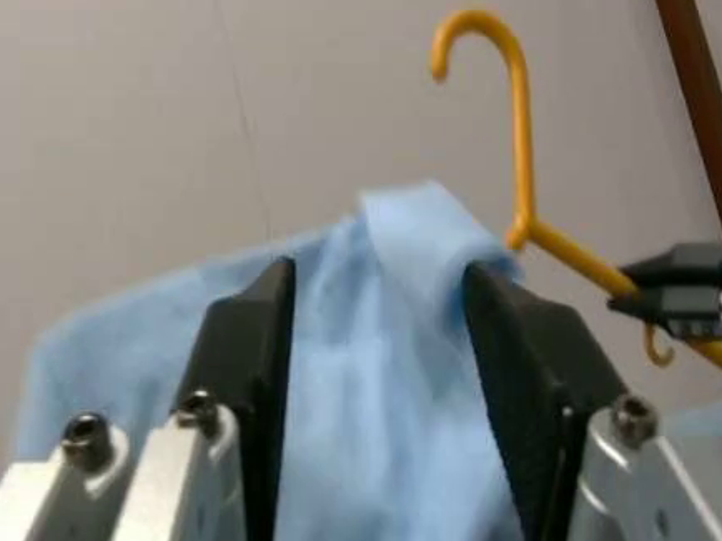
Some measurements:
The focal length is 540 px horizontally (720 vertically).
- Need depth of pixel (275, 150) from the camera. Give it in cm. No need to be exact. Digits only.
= 79
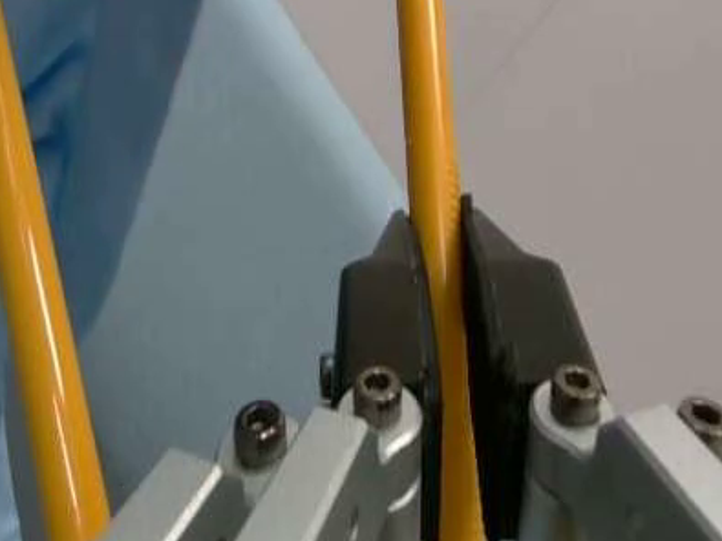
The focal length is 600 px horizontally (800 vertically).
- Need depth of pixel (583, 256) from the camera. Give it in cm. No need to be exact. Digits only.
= 61
